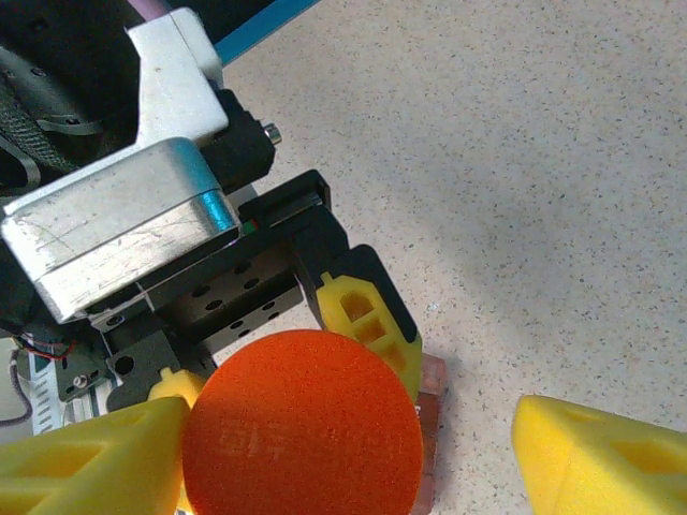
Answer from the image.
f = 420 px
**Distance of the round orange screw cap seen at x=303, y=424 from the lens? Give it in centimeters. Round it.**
It's 8 centimeters away.

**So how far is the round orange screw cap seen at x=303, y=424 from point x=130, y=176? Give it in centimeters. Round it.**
Roughly 6 centimeters in a straight line.

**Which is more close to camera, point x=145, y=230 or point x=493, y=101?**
Closer: point x=145, y=230

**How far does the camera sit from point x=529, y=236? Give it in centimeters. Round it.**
Roughly 37 centimeters from the viewpoint.

